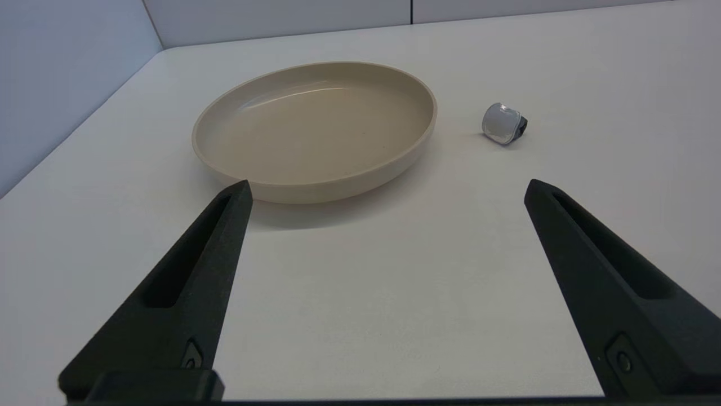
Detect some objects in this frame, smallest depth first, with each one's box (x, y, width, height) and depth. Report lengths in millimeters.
- small clear plastic object: [482, 103, 46, 42]; 306 mm
- beige oval tray: [192, 62, 245, 142]; 345 mm

